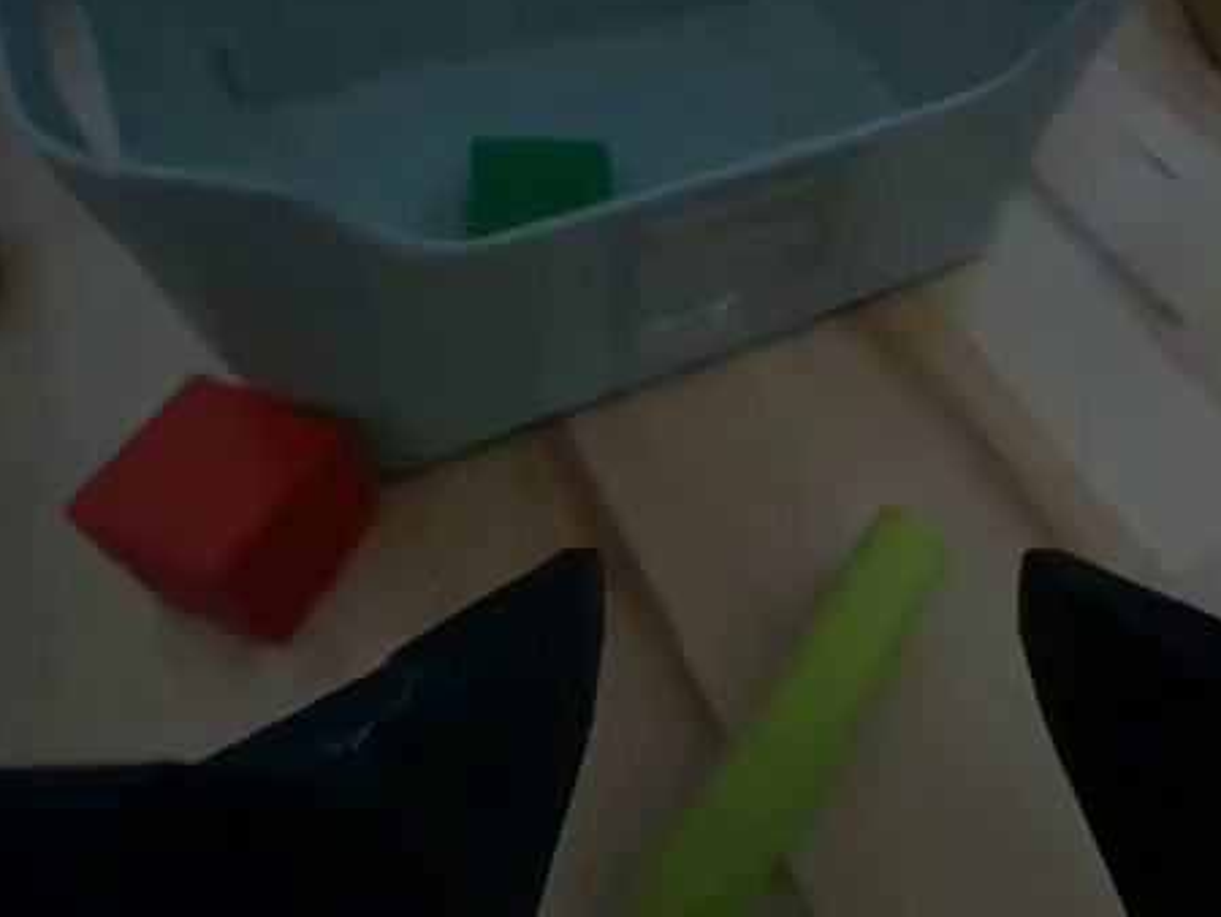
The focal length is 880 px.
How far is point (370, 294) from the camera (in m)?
0.130
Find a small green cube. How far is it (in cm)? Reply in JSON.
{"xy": [538, 174], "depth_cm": 19.7}
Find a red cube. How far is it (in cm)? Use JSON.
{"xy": [229, 505], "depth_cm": 13.7}
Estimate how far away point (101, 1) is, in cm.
16.8
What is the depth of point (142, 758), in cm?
14.2
